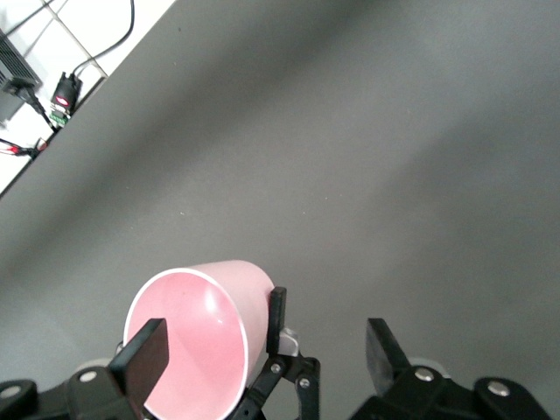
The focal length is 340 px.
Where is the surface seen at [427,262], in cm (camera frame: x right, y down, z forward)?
(22.5, 7.9, 52.3)

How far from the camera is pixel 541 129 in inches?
17.86

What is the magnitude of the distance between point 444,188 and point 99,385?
1.626 ft

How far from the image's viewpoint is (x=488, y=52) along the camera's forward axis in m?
0.443

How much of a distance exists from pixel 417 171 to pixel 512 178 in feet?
0.422

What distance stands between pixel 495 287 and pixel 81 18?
30.57 inches

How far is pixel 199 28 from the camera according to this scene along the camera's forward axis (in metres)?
0.503

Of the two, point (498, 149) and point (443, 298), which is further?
point (443, 298)

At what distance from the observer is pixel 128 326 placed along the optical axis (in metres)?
0.202

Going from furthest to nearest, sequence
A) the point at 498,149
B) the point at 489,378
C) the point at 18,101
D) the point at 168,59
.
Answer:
the point at 18,101
the point at 168,59
the point at 498,149
the point at 489,378

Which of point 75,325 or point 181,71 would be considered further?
point 75,325

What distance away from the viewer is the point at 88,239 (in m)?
0.624

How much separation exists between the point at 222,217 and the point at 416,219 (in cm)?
30.7

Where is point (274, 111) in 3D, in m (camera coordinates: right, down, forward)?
(-0.012, -0.150, 0.511)

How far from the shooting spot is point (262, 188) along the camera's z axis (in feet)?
1.778

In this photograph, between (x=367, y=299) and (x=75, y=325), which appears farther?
(x=75, y=325)

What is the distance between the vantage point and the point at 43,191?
0.618m

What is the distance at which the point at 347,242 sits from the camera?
538mm

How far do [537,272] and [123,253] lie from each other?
2.232ft

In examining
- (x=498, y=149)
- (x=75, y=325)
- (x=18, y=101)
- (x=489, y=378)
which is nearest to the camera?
(x=489, y=378)

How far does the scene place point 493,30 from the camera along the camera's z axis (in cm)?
43.6

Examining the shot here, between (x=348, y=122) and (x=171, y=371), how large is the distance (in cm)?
40.0

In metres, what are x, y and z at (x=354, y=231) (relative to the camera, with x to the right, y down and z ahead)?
(0.113, 0.032, 0.532)
